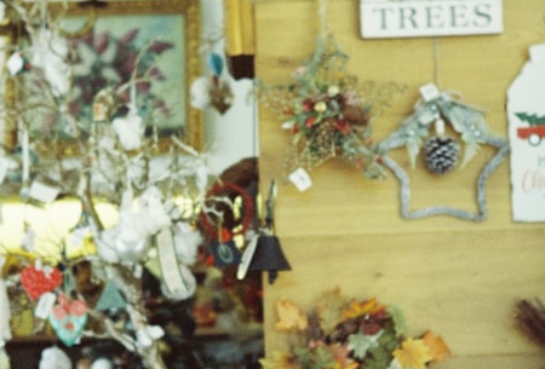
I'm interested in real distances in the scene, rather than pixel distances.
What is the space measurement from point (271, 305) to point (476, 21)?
0.85m

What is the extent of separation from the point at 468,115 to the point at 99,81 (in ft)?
8.21

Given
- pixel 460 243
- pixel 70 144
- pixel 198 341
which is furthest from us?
pixel 198 341

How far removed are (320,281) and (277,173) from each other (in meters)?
0.28

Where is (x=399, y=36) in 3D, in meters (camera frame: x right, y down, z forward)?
(0.31, -0.36, 3.13)

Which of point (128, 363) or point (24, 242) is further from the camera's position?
point (128, 363)

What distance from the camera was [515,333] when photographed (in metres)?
3.04

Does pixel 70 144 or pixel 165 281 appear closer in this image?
pixel 165 281

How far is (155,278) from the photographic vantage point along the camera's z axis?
15.5ft

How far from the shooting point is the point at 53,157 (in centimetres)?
348

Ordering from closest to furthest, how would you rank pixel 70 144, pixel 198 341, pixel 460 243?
pixel 460 243 → pixel 70 144 → pixel 198 341

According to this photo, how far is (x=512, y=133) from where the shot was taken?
121 inches

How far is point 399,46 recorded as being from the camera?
3133 millimetres

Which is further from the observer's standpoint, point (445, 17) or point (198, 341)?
point (198, 341)

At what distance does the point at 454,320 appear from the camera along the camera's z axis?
3045 mm

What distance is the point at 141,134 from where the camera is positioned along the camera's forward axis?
10.8ft

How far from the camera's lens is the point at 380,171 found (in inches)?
119

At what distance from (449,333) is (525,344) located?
0.18m

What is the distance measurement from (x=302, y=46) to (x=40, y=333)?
2456 millimetres

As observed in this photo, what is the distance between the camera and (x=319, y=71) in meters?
3.05

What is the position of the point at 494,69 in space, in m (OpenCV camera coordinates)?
(0.54, -0.28, 3.12)

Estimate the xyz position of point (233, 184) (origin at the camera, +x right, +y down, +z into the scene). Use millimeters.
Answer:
(-103, 0, 3340)

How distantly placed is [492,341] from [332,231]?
1.52 ft
